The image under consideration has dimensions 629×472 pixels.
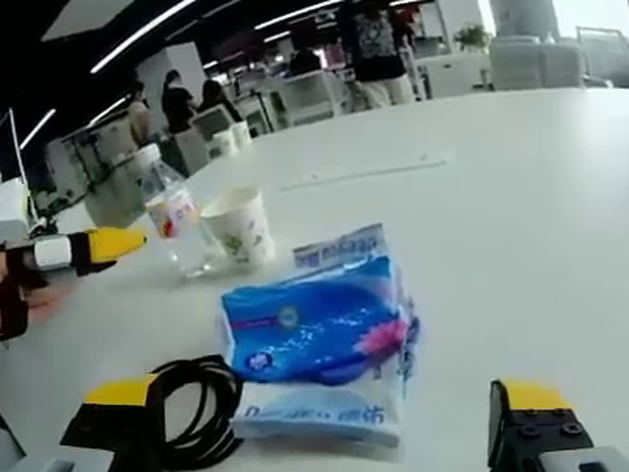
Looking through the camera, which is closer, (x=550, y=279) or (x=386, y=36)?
(x=550, y=279)

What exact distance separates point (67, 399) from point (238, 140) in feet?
3.263

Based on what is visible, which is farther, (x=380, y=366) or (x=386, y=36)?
(x=386, y=36)

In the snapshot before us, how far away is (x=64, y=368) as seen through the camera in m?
0.312

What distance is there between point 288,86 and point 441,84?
4.596 feet

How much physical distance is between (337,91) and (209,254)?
8.759ft

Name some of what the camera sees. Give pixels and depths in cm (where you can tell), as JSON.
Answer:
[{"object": "bottle", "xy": [168, 221], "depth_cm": 36.7}, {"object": "cable", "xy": [192, 408]}, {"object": "tissue packs", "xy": [316, 327], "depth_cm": 23.5}, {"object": "table", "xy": [589, 220], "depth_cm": 25.7}]

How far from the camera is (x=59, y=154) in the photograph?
13.614 ft

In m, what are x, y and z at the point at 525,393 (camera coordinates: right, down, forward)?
(0.060, 0.045, 0.072)

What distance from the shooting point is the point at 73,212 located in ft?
5.530

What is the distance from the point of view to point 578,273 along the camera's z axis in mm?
212

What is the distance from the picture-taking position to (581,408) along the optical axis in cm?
12.6

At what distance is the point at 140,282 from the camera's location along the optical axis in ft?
1.475

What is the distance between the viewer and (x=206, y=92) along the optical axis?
9.689ft

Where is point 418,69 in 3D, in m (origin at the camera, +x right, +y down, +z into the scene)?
(0.935, -1.528, 2.629)

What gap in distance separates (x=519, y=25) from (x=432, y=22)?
1.506 meters

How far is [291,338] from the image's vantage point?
0.763 ft

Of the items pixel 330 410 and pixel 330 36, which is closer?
pixel 330 410
